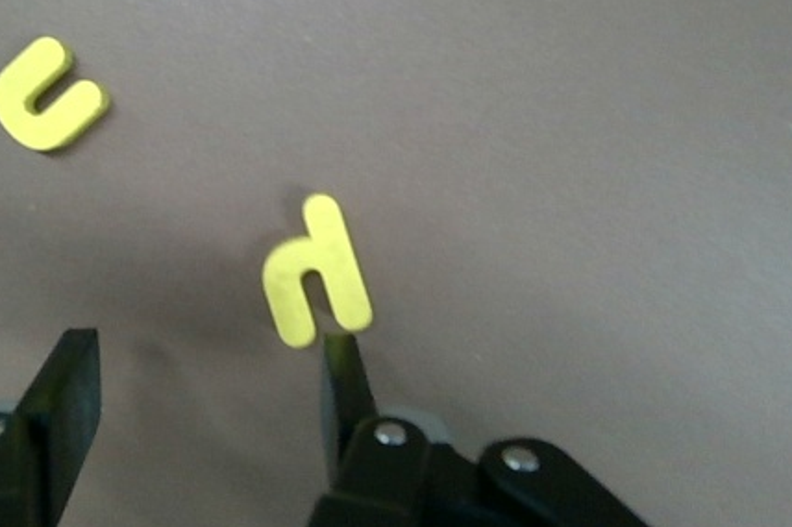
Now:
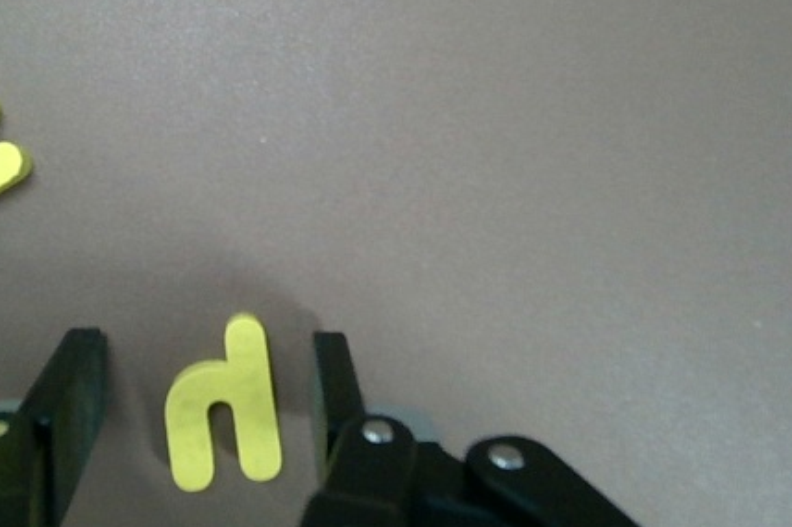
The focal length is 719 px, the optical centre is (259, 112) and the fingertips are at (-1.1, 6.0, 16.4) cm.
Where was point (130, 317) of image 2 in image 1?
[219, 213]
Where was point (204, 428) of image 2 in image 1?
[300, 294]
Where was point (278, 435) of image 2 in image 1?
[365, 292]
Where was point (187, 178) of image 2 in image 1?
[246, 84]
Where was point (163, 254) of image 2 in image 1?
[238, 154]
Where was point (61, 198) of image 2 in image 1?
[141, 121]
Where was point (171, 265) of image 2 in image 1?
[246, 163]
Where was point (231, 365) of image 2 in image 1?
[314, 238]
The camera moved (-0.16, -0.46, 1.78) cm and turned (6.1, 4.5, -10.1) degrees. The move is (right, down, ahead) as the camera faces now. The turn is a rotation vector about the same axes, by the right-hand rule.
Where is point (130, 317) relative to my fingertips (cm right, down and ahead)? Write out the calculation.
In image 1: (219, 213)
Lens distortion: small
Corrected for the turn = (219, 213) rotated by (-6.1, -4.5, 10.1) degrees = (136, 279)
Shift in y = 279 - 317 = -38 px
Pixels from centre = 279 - 112 = 167 px
Depth = (focal length · move down - pixels from centre · move ahead) / shift = (719 · (-0.46) - 167 · 1.78) / (-38) = (-330.74 - 297.26) / (-38) = -628 / (-38) = 16.5 cm
Right of the camera = (x - centre x) · depth / focal length = (130 - 259) · 16.5 / 719 = -3.0 cm
Down from the camera = (y - centre y) · depth / focal length = (317 - 112) · 16.5 / 719 = 4.7 cm
From the fingertips = (right, down, depth) - fingertips = (-3.0, 4.7, 16.5) - (-1.1, 6.0, 16.4) = (-1.9, -1.3, 0.1) cm
Would closing now pinch that exact spot? maybe
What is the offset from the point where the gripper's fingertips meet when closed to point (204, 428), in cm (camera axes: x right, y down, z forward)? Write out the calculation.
In image 1: (300, 294)
Lens distortion: small
Corrected for the turn = (300, 294) rotated by (-6.1, -4.5, 10.1) degrees = (204, 377)
Shift in y = 377 - 428 = -51 px
Pixels from centre = 377 - 112 = 265 px
Depth = (focal length · move down - pixels from centre · move ahead) / shift = (719 · (-0.46) - 265 · 1.78) / (-51) = (-330.74 - 471.7) / (-51) = -802.44 / (-51) = 15.7 cm
Right of the camera = (x - centre x) · depth / focal length = (204 - 259) · 15.7 / 719 = -1.2 cm
Down from the camera = (y - centre y) · depth / focal length = (428 - 112) · 15.7 / 719 = 6.9 cm
From the fingertips = (right, down, depth) - fingertips = (-1.2, 6.9, 15.7) - (-1.1, 6.0, 16.4) = (-0.1, 0.9, -0.7) cm
Would closing now pinch that exact spot? yes
